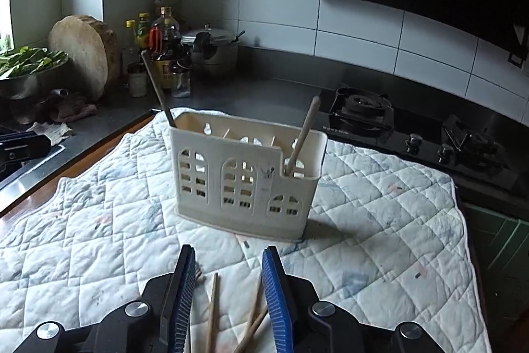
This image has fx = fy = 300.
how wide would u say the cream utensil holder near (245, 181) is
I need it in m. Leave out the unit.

0.184

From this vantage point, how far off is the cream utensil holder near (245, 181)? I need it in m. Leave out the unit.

0.362

